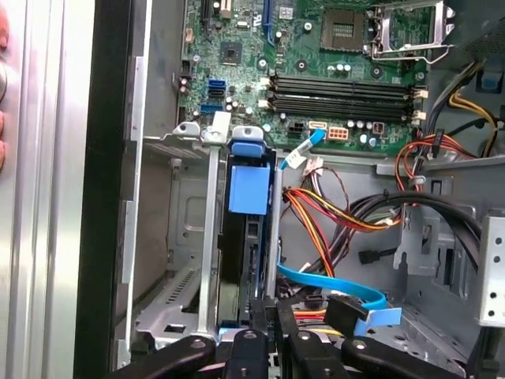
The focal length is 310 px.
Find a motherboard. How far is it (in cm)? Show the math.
Position in the image: (288, 65)
Endpoints: (180, 74), (425, 78)
Span in the image = sqrt((425 - 180)^2 + (78 - 74)^2) = 245 px
True span ≈ 24.2 cm
Depth = focal length * true span / span in the image = 310 * 24.2 / 245 = 30.6 cm
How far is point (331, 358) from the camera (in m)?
0.092
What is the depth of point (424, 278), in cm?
28.8
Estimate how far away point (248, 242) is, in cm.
17.9
